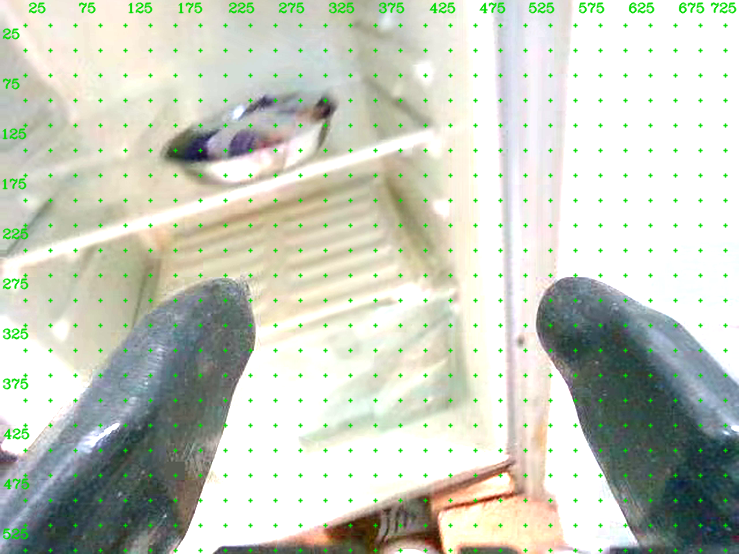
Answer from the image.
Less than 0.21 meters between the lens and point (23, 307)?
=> Nope
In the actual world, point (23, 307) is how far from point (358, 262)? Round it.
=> The distance is about 0.33 meters.
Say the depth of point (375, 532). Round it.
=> Somewhere near 0.81 meters.
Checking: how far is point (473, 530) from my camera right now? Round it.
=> Maybe 0.61 meters.
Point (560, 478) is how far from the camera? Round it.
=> Estimated at 0.46 meters.
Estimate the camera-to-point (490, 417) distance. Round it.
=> 0.58 meters from the camera.
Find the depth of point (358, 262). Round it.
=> I'd say 0.56 meters.
